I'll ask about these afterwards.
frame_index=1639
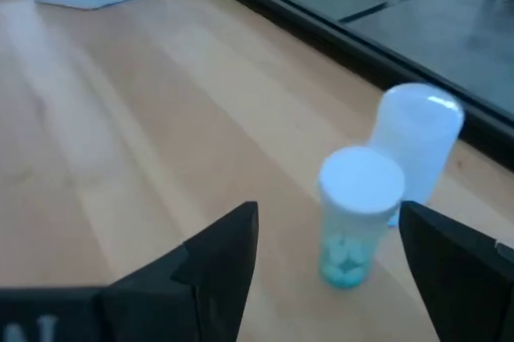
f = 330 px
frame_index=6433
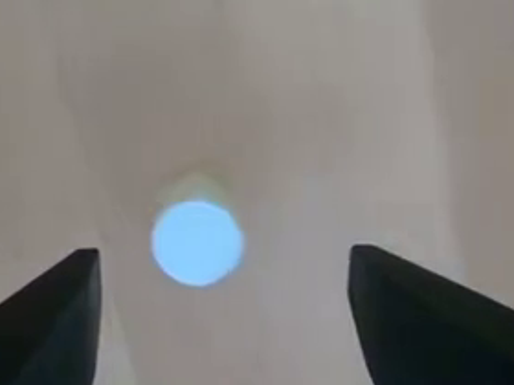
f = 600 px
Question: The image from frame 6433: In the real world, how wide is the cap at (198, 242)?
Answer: 27 mm

